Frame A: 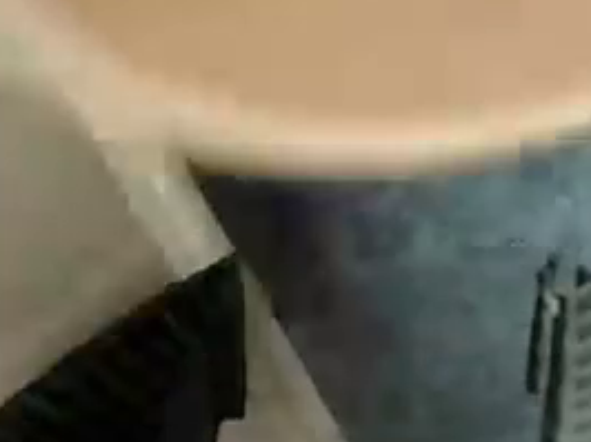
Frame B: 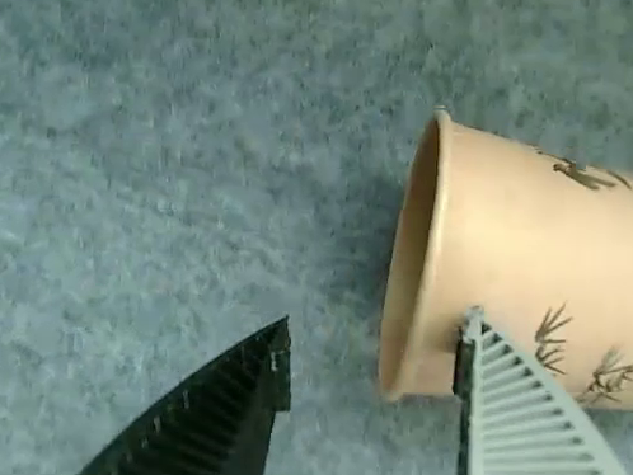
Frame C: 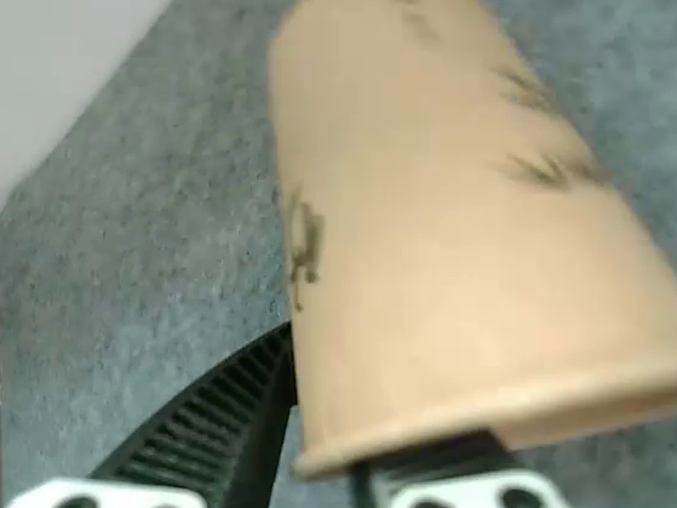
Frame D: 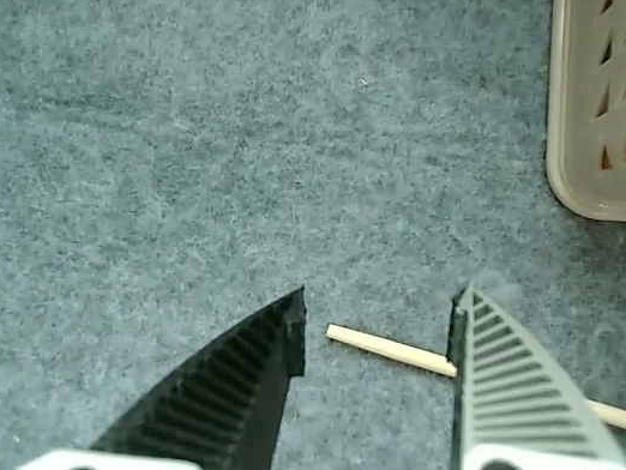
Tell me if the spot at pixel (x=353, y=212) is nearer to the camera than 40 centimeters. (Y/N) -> Y.
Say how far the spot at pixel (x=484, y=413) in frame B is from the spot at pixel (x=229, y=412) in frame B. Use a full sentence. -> The real-world distance between the spot at pixel (x=484, y=413) in frame B and the spot at pixel (x=229, y=412) in frame B is approximately 4.4 centimeters.
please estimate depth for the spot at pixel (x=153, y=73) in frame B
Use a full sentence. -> Along the camera's viewing axis, the spot at pixel (x=153, y=73) in frame B is 19.6 centimeters out.
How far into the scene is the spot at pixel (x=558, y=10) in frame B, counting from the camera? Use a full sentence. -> The spot at pixel (x=558, y=10) in frame B lies at roughly 17.8 centimeters from the camera.
